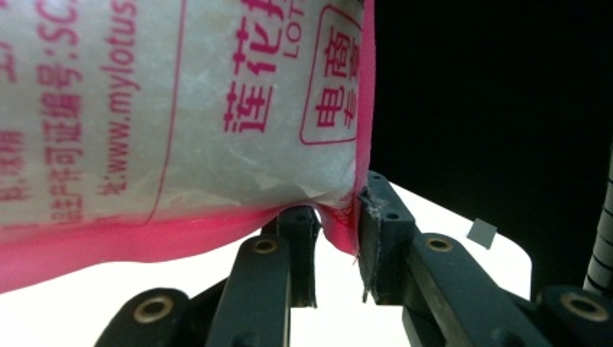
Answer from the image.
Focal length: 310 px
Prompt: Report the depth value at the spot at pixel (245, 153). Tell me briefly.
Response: From the viewpoint of this photo, the spot at pixel (245, 153) is 66mm away.

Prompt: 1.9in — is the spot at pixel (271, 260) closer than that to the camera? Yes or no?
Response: no

